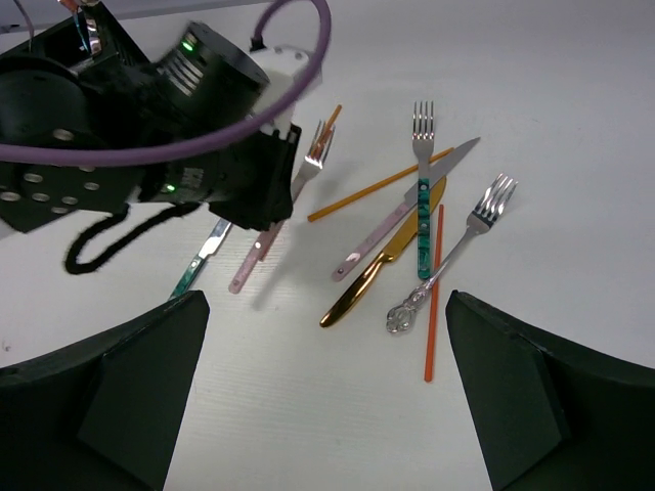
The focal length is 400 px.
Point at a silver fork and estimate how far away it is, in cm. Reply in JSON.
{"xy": [492, 204], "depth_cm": 42.6}
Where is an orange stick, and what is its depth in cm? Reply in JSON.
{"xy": [440, 230], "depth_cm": 42.9}
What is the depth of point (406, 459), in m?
0.363
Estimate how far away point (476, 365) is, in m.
0.118
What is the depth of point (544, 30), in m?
0.489
